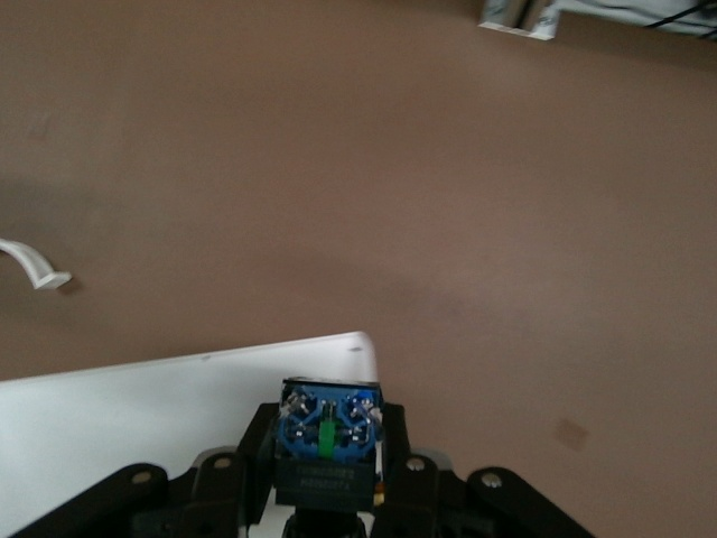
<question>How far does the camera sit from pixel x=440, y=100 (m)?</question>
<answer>0.492m</answer>
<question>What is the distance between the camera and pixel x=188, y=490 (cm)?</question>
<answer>11.5cm</answer>
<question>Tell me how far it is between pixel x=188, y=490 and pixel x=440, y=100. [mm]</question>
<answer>474mm</answer>
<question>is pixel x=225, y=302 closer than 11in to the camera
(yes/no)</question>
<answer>no</answer>
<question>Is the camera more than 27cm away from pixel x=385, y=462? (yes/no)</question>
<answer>no</answer>
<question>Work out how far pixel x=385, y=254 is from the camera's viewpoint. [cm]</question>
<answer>47.5cm</answer>
